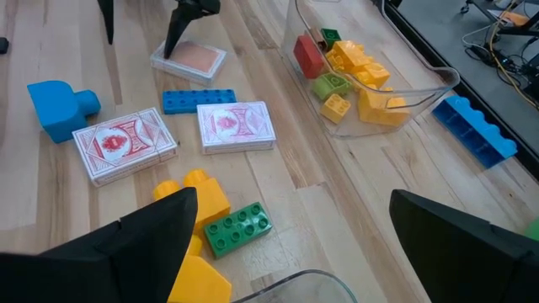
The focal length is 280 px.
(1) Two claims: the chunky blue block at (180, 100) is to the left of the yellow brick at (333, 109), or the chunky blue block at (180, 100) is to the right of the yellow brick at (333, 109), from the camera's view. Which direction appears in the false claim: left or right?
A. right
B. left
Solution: A.
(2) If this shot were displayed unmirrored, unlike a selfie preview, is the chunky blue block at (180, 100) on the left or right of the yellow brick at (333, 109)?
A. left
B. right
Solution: A.
